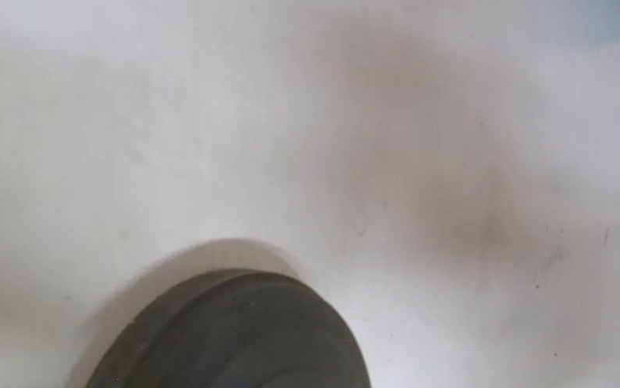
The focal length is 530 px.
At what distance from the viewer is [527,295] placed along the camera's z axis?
13.18 inches

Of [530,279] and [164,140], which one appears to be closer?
[164,140]

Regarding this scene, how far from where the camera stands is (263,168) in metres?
0.151

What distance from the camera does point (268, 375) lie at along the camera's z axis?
0.126 m

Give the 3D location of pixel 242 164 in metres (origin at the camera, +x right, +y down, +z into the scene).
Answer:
(-0.018, -0.007, 0.144)

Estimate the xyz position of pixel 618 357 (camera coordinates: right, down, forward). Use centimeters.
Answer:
(24.5, 13.5, 52.8)

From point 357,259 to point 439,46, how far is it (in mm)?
91

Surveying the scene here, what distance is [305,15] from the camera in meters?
0.167

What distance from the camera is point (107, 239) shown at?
10.8 cm

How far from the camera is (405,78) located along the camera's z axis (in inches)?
8.58

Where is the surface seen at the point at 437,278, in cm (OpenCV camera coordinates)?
(4.9, 3.4, 24.3)

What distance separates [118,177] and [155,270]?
2.3cm

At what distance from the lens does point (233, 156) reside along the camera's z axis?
0.141 metres

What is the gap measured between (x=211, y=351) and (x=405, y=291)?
120 mm

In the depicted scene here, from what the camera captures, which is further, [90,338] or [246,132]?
[246,132]

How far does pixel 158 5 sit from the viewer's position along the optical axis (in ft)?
0.396

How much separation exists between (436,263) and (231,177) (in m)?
0.128

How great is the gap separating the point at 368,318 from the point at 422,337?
0.044 meters

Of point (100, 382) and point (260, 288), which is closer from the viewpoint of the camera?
point (100, 382)

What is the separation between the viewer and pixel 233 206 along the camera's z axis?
14.1 centimetres

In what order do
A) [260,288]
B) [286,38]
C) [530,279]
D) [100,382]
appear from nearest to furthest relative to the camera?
1. [100,382]
2. [260,288]
3. [286,38]
4. [530,279]

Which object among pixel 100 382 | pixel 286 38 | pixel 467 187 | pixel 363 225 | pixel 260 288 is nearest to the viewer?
pixel 100 382

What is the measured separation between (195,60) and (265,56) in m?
0.026
